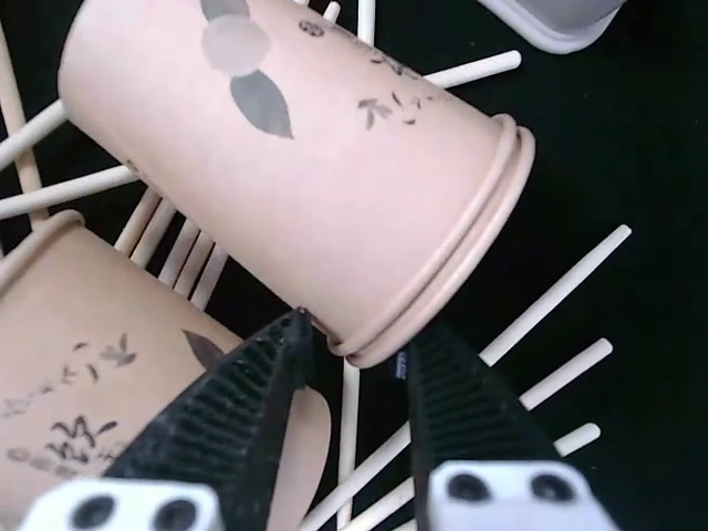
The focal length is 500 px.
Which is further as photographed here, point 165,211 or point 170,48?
point 165,211

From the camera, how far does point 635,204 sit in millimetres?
175

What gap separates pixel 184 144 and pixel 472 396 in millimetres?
85

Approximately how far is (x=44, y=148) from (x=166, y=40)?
0.083m

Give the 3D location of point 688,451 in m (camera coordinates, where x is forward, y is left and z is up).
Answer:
(0.180, -0.122, -0.070)

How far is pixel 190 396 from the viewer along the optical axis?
0.323ft

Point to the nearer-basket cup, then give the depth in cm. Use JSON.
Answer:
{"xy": [298, 165], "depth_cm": 11.0}

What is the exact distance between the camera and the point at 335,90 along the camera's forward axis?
11.1 centimetres

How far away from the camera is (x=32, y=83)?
0.551 ft

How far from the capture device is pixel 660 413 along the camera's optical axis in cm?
17.9

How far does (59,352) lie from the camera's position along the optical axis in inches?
4.27

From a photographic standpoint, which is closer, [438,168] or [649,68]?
[438,168]

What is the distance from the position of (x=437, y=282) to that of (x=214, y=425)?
5.3 centimetres

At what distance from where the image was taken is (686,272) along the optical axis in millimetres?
177

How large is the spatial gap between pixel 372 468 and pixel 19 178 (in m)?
0.154

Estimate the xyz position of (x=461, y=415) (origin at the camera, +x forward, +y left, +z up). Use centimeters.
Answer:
(9.4, -2.1, -2.9)

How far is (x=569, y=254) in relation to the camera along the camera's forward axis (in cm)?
17.5

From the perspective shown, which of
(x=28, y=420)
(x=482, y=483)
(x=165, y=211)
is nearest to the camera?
(x=482, y=483)
